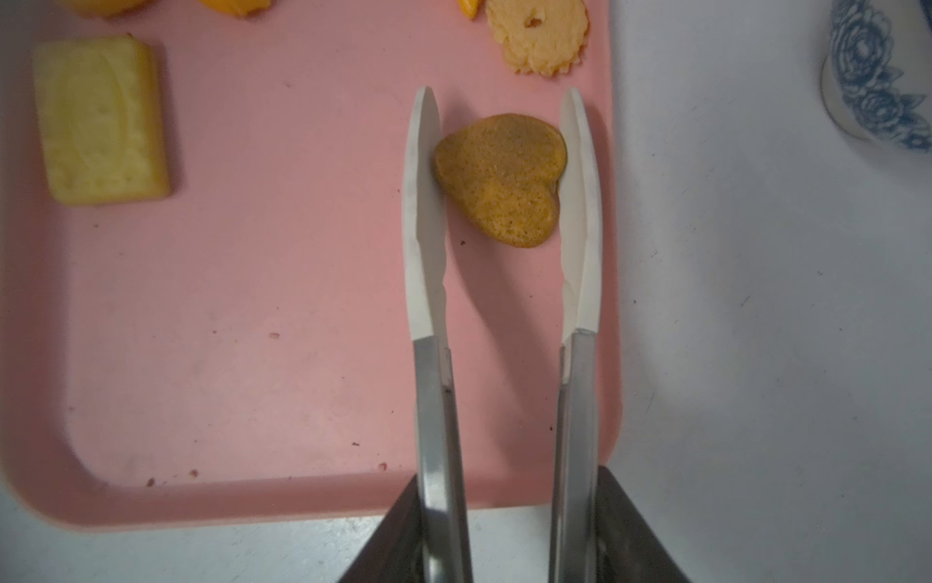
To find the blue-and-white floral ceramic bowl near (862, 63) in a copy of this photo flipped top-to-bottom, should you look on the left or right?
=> Right
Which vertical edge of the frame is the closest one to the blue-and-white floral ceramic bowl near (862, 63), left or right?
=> Right
